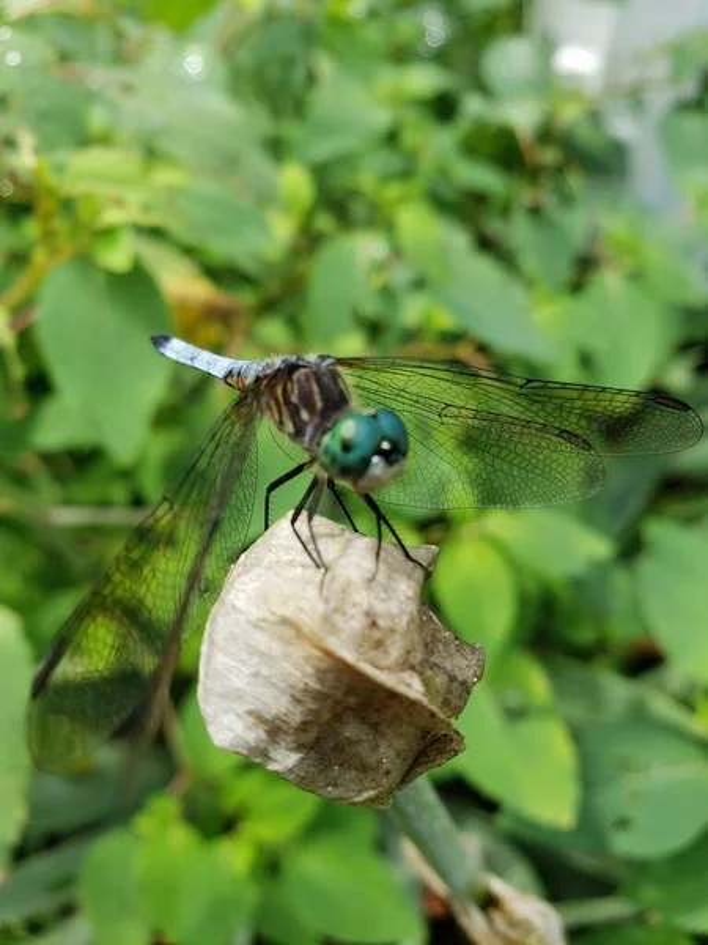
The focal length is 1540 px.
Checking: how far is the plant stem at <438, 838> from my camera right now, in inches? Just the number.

5.4

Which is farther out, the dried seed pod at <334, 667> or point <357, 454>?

point <357, 454>

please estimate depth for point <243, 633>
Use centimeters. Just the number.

11.6

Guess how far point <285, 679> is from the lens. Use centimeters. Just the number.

11.4

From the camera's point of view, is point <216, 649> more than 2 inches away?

yes

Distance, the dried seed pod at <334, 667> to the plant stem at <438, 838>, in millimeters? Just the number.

33

